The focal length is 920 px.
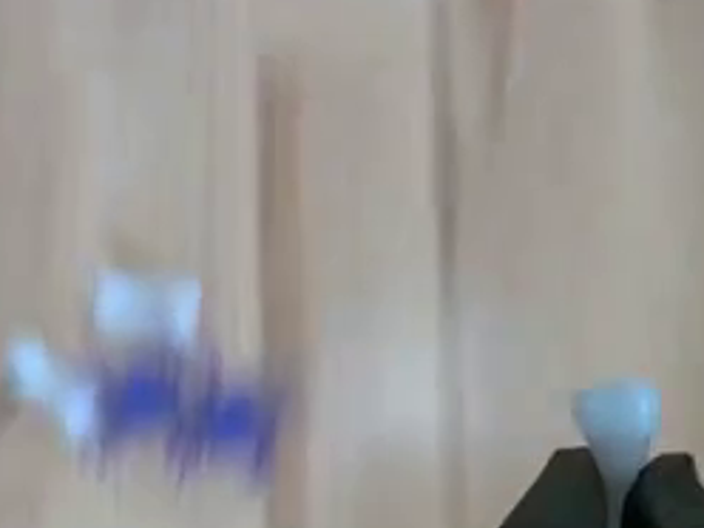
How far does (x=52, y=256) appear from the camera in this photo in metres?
0.240

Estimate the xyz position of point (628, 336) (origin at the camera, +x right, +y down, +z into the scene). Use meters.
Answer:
(0.064, 0.016, 0.205)

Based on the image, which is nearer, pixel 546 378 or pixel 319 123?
pixel 546 378

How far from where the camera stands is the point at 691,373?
20.1 centimetres

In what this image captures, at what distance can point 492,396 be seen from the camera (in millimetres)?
210

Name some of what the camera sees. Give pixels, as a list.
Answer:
- small white trinket (614, 424)

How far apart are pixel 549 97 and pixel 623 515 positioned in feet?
0.479

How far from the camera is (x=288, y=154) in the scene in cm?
23.1

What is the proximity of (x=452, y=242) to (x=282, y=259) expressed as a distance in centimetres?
4.1

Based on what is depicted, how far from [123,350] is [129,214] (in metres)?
0.033

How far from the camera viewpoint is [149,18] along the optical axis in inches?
9.60

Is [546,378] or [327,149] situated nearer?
[546,378]

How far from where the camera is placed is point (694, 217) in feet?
0.675

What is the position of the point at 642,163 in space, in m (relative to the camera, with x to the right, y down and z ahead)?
(0.068, -0.024, 0.210)

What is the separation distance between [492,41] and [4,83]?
0.120m

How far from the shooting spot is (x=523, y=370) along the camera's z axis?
0.688 feet

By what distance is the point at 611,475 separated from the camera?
94mm
